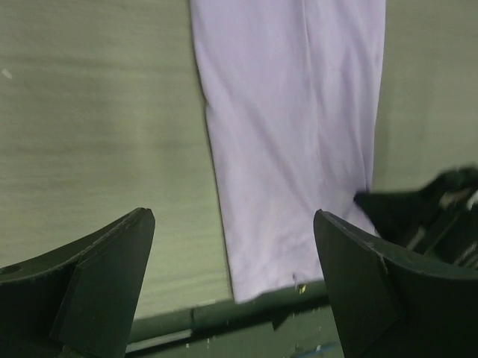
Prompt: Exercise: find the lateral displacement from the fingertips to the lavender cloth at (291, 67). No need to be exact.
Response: About 2 inches right, I think.

